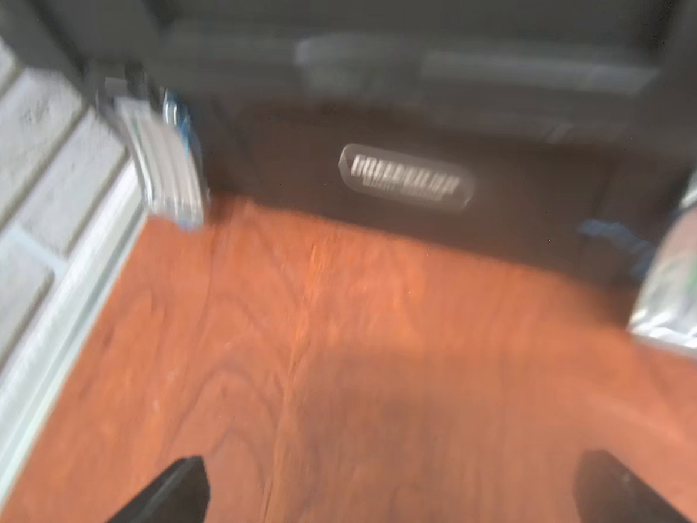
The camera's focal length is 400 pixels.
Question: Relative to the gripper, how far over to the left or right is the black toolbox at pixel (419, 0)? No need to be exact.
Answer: right by 6 mm

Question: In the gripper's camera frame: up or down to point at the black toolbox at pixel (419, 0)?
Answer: up

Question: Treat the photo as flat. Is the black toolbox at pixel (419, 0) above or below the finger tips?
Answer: above

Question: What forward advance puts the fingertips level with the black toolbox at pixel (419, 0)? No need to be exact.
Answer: 62 mm

